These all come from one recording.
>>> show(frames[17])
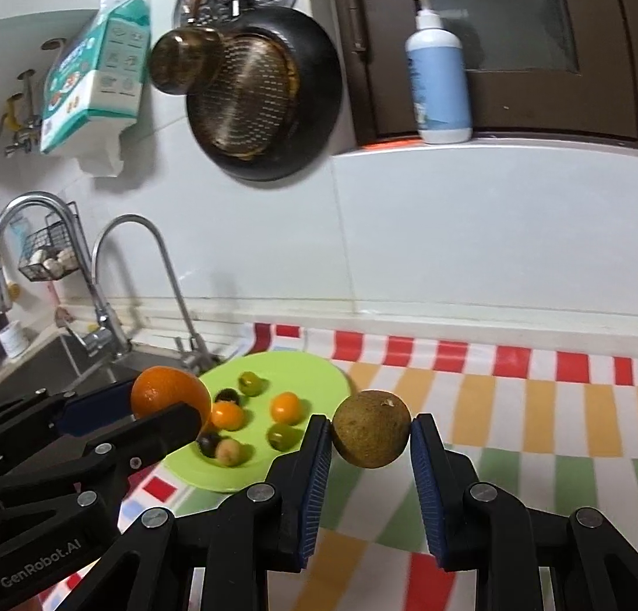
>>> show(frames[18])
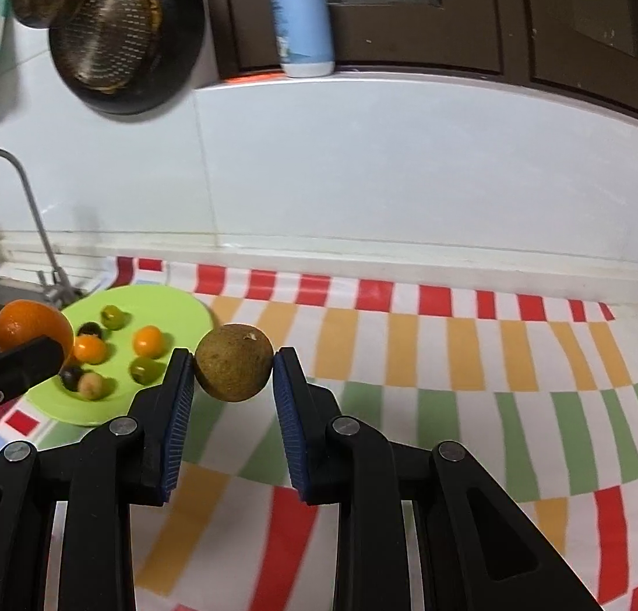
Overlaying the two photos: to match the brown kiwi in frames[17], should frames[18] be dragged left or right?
Right.
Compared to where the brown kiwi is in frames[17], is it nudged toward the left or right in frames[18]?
Left.
